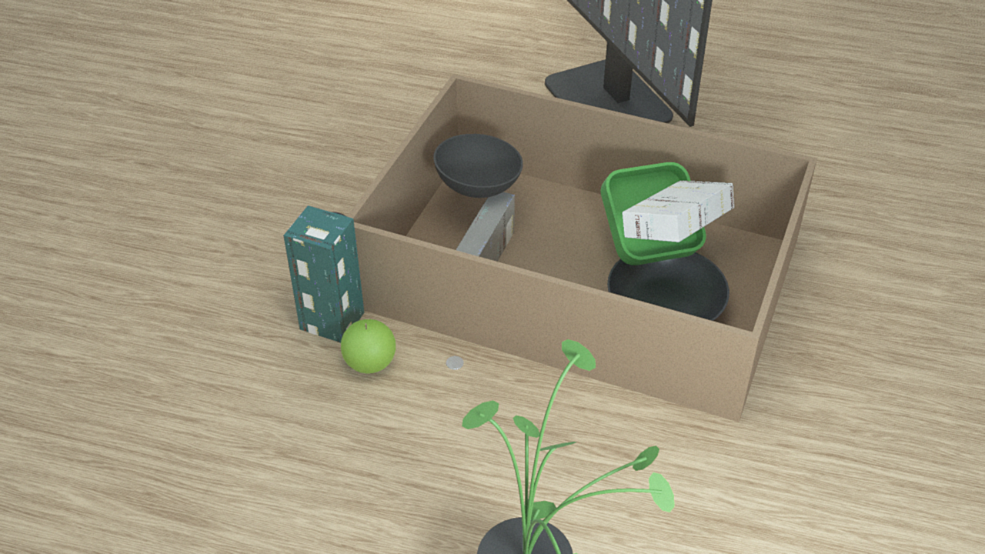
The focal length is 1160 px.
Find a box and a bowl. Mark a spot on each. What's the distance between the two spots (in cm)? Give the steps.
Box: pixel (325, 272), depth ≈ 162.0 cm
Bowl: pixel (478, 165), depth ≈ 186.9 cm
Difference across the image ≈ 27.4 cm
Depth difference = 186.9 − 162.0 = 24.9 cm
Straight-line distance = √(difference across the image² + depth difference²) = √(27.4² + 24.9²) = 37.0 cm
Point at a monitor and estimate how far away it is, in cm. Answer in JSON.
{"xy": [645, 48], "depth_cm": 194.6}
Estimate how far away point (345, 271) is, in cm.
165.3
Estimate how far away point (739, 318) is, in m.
1.747
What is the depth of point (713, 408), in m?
1.610
